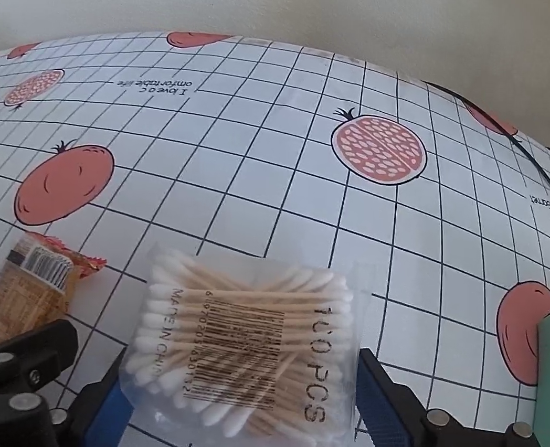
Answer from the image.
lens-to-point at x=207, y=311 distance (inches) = 3.8
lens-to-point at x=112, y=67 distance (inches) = 9.8
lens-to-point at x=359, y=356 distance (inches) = 3.9
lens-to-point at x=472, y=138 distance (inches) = 8.8
